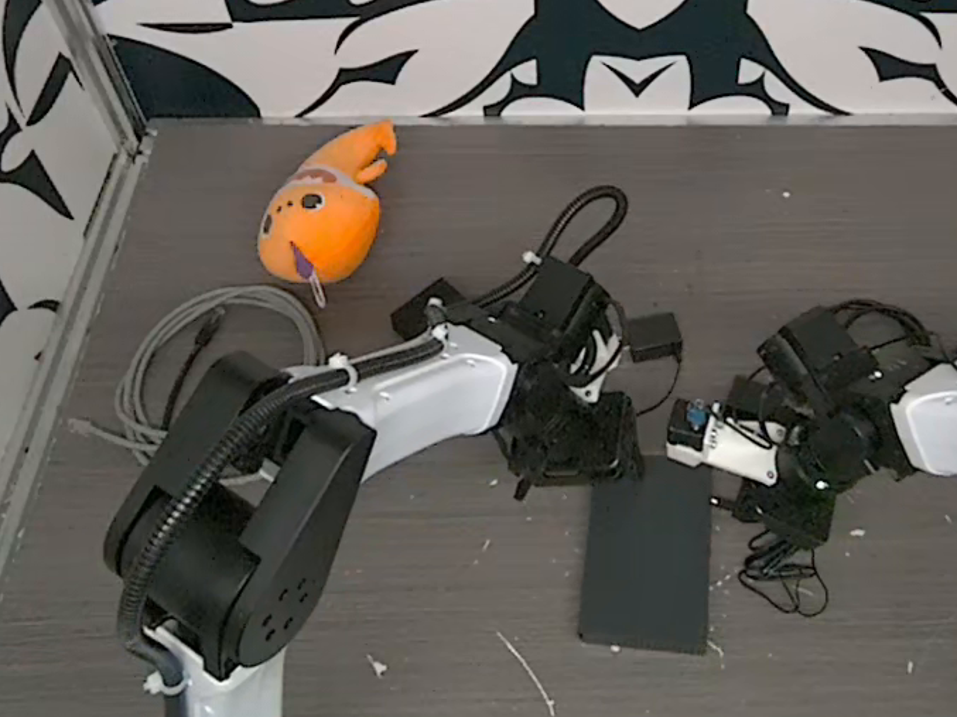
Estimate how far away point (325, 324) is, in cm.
104.8
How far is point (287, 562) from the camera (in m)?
0.506
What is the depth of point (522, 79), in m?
1.250
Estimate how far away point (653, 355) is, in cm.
104.5
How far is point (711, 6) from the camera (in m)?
1.175
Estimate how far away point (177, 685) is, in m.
0.539
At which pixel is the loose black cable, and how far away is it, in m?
(212, 317), 1.052 m
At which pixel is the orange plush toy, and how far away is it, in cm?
(320, 225), 103.7 cm
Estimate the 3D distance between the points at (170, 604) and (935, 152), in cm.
101.2
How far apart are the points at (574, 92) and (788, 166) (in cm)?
26.7
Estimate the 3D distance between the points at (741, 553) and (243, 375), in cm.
52.0
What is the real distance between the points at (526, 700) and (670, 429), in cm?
24.1
